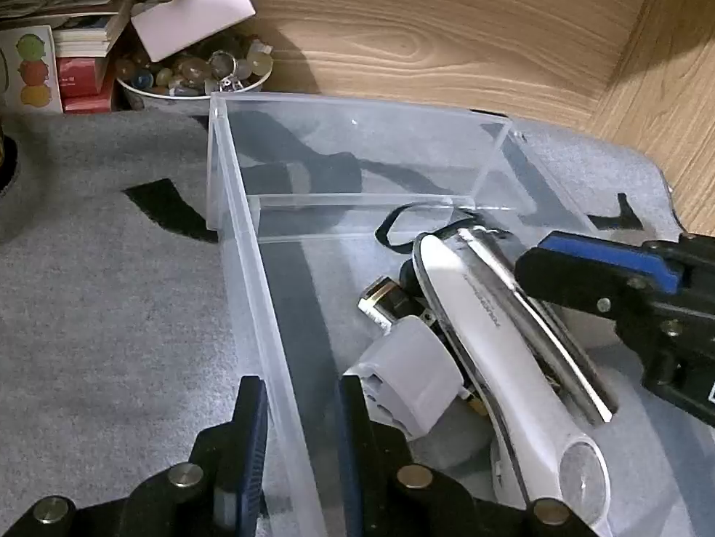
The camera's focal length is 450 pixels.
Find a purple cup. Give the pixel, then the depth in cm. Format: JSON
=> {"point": null, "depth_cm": null}
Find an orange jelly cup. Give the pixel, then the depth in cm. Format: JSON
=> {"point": null, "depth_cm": null}
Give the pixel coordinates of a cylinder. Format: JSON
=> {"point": [530, 311]}
